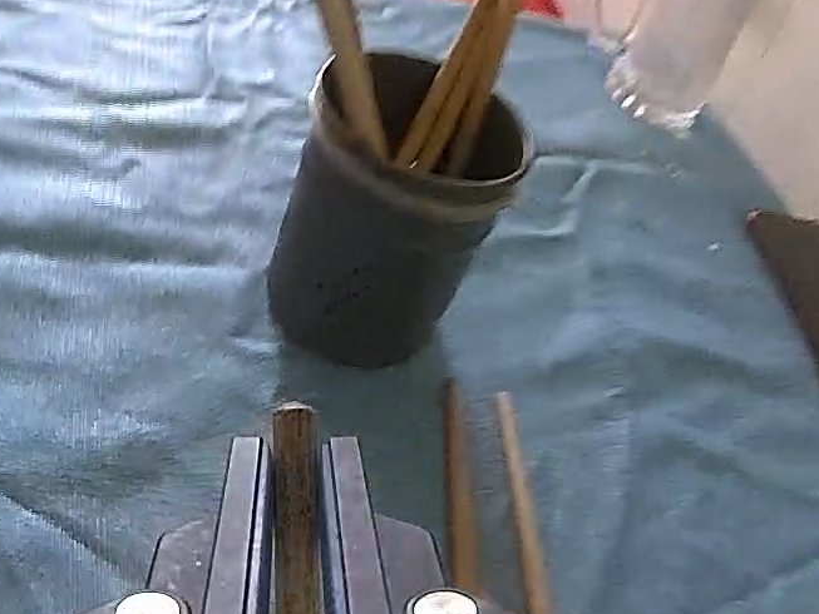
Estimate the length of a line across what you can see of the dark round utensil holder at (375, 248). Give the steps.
Actual size ≈ 7.0 cm
Edge pixels: (290, 198), (479, 244)
Size in the image = √((479 - 290)² + (244 - 198)²) = 195 px
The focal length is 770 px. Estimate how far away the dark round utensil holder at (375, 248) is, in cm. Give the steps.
Distance from the camera = focal length × actual size / size in the image = 770 × 7.0 / 195 = 27.6 cm
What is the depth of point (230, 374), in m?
0.295
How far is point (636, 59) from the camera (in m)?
0.533
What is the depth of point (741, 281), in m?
0.419
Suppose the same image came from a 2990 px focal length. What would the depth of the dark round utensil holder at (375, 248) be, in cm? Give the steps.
Distance from the camera = focal length × actual size / size in the image = 2990 × 7.0 / 195 = 107.3 cm
